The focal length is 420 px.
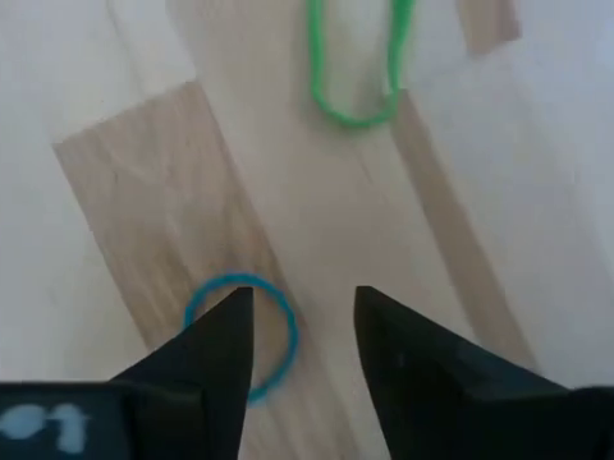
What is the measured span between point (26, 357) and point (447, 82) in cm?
14.6

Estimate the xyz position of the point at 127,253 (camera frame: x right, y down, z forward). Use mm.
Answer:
(-52, 7, 116)

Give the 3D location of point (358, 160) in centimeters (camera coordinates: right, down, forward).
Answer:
(1.4, -2.0, 11.8)

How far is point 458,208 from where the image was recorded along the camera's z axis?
0.398ft

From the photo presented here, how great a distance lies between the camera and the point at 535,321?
12.5 cm

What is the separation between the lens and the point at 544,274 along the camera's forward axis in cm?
12.4

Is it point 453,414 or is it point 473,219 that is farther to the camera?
point 473,219

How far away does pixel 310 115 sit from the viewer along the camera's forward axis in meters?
0.116

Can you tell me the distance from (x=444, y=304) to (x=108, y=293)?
3.86 inches

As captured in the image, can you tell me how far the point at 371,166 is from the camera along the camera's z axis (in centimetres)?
11.9

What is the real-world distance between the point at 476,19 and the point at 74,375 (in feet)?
0.504

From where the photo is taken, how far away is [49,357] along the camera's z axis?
0.117 m

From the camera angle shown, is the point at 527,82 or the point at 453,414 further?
the point at 527,82

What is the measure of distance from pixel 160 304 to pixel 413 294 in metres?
0.074

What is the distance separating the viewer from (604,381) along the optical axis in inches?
5.05

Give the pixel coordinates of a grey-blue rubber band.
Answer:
(270, 344)

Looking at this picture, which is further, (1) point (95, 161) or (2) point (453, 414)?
(1) point (95, 161)

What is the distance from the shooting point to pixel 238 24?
11.3cm
